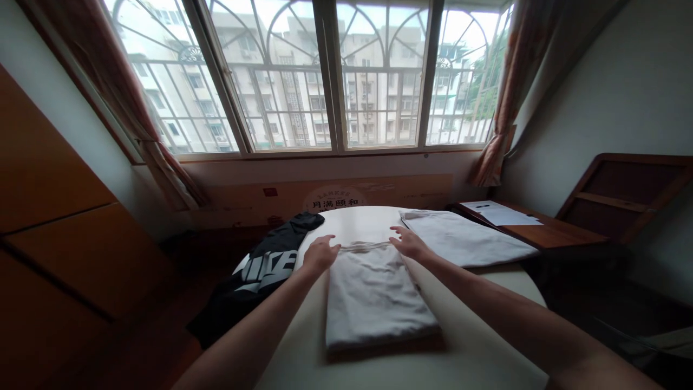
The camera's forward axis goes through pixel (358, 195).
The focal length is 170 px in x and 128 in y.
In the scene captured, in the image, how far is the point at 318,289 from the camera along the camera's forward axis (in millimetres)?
408

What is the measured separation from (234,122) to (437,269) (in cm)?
164.5

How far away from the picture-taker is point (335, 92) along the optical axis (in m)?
1.236

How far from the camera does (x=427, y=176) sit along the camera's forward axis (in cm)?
167.2

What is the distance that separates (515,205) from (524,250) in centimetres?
143.3

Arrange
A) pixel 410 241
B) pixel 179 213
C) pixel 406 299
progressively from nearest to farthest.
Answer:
pixel 406 299, pixel 410 241, pixel 179 213

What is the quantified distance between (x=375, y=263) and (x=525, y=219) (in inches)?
51.81

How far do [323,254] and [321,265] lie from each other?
0.102ft

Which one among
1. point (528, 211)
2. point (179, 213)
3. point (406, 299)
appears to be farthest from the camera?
point (528, 211)

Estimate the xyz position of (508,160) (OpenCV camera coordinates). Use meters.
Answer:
(1.402, -0.434, 1.623)

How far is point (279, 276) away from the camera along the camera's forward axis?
1.394ft

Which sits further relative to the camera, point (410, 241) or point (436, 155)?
point (436, 155)

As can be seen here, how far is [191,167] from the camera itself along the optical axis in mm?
1282

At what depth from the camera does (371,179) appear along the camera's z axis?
5.337 ft

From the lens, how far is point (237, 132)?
4.145ft

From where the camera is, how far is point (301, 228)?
0.669 metres

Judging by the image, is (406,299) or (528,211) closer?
(406,299)

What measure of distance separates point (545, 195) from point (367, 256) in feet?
5.479

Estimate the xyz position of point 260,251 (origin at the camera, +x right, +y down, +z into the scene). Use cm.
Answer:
(-28.8, 21.8, 50.8)

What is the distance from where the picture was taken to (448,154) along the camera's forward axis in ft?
5.272

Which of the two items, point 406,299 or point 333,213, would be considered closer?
point 406,299

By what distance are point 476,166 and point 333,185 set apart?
139.9cm

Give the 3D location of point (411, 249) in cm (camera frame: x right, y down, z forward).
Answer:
(12.5, 17.3, 41.5)
